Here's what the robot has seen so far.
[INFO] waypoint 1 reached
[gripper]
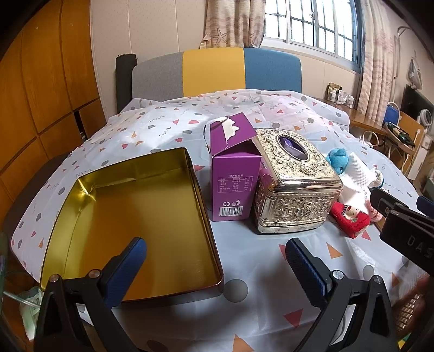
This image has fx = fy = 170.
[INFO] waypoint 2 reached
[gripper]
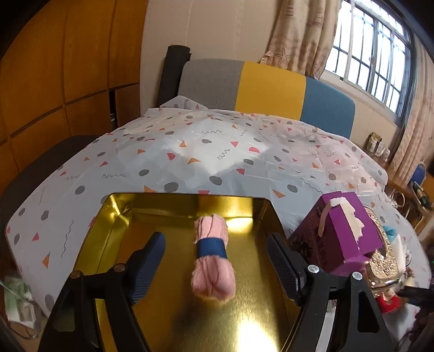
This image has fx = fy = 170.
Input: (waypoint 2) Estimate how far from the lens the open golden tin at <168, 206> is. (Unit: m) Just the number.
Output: 0.278
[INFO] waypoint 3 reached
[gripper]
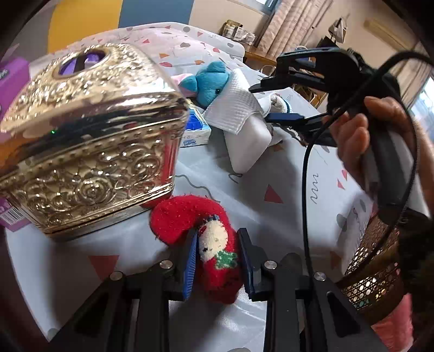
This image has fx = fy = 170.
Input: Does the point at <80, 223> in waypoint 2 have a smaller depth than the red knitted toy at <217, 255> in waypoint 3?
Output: No.
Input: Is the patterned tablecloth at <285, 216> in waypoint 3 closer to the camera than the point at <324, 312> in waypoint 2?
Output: No.
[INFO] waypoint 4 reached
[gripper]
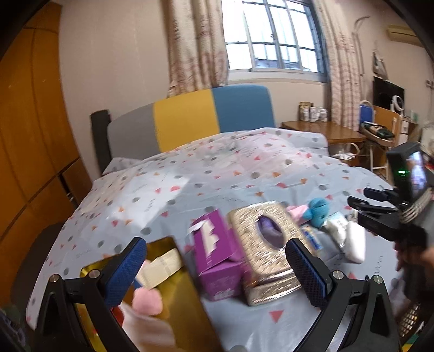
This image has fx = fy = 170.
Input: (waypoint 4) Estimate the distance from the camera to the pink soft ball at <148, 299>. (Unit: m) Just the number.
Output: 0.231
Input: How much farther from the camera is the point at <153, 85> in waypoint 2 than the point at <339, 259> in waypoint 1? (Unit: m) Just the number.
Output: 0.960
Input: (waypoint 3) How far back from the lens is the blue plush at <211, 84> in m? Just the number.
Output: 0.212
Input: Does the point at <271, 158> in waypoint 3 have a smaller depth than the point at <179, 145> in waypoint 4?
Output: Yes.
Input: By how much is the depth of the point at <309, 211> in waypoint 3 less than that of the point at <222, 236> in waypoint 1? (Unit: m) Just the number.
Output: 0.049
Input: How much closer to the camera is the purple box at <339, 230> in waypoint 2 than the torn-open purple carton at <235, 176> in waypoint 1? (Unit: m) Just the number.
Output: 0.060
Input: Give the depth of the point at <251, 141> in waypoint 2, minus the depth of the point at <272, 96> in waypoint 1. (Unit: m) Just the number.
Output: -0.158
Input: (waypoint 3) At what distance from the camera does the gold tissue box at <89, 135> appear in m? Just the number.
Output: 0.053
